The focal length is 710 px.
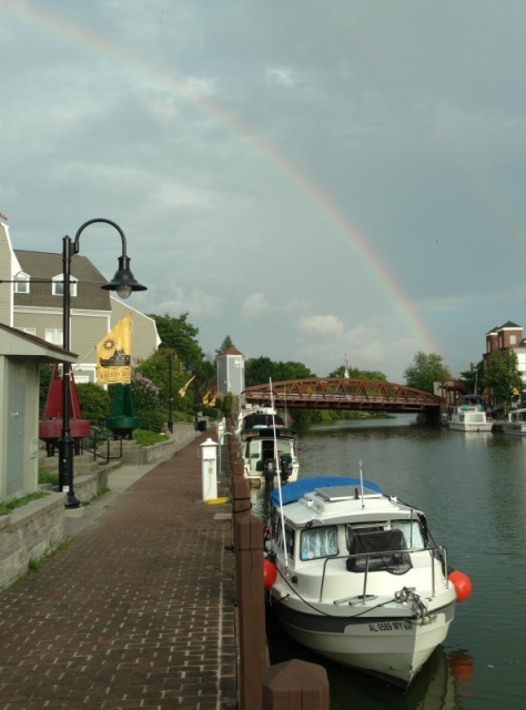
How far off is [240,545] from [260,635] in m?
0.72

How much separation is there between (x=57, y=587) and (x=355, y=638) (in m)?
4.37

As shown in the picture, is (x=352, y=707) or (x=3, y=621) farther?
(x=352, y=707)

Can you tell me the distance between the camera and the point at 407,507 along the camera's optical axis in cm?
1271

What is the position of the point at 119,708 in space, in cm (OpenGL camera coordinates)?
(-123, -303, -610)

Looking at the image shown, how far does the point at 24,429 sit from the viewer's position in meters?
12.7

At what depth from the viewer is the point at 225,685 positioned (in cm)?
662

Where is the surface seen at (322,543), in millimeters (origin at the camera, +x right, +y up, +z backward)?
(981, -3107, -11758)

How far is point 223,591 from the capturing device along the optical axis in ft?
32.7

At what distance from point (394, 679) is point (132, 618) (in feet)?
13.6

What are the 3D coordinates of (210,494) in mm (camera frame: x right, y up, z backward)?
(-1429, -3776, -19297)

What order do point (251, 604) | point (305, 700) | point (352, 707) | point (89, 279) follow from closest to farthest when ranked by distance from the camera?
point (305, 700) < point (251, 604) < point (352, 707) < point (89, 279)

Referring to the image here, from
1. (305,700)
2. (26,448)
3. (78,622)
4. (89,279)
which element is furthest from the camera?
(89,279)

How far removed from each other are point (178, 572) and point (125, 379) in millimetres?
18436

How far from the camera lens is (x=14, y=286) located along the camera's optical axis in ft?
161

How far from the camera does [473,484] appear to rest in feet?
115

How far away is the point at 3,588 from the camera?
9.80 meters

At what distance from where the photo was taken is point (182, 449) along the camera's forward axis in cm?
4328

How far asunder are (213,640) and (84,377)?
4470cm

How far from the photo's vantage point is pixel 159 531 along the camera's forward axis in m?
14.8

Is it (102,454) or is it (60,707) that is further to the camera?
(102,454)

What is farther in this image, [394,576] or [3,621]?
[394,576]

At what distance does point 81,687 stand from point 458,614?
9519 millimetres
